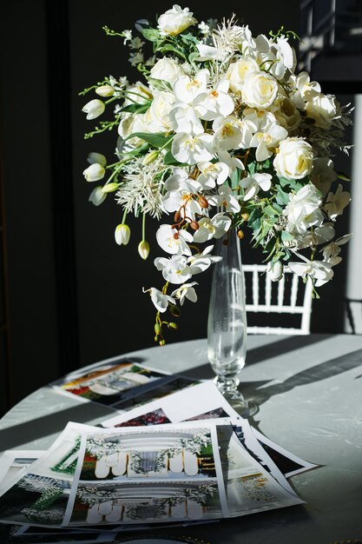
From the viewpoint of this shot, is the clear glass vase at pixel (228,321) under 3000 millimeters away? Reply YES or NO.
YES
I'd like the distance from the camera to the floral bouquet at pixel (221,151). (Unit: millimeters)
approx. 1625 millimeters
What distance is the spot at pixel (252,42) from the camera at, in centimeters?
approx. 163.4 centimeters
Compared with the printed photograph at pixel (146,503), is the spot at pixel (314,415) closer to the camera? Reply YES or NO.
NO
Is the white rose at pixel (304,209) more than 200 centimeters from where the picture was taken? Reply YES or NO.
NO
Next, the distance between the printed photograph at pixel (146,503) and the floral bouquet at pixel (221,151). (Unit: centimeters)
approx. 56.2 centimeters
